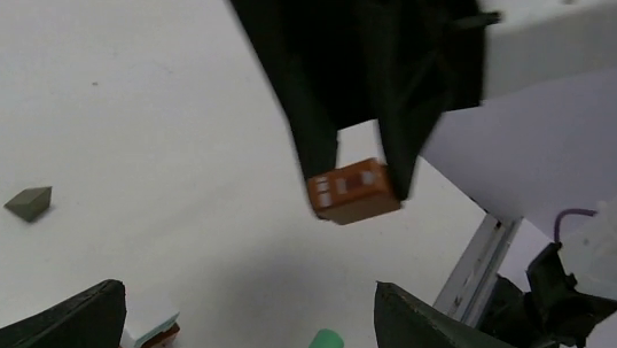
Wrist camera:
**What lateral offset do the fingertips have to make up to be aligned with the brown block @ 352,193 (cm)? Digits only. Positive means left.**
-3.9

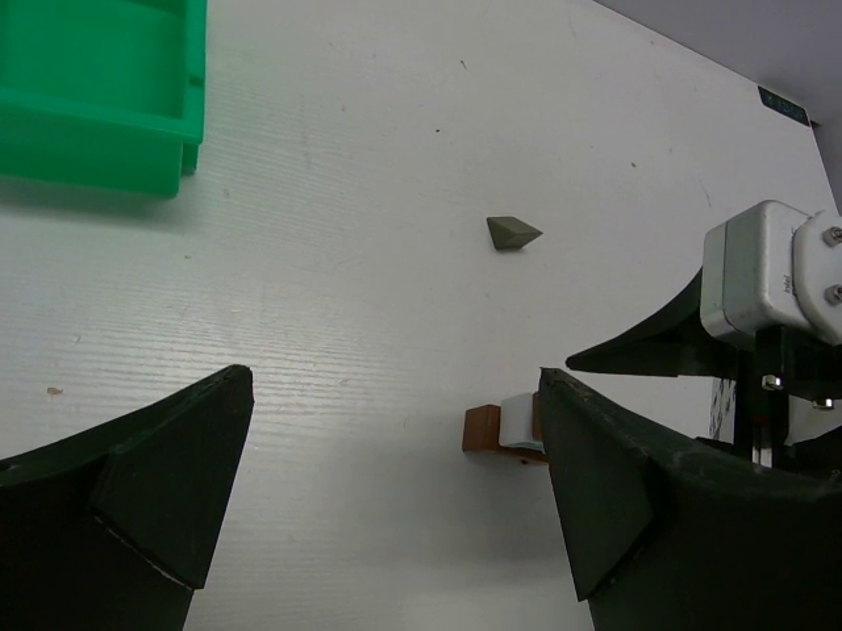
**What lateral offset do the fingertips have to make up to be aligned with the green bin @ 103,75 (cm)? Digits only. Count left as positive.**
+19.3

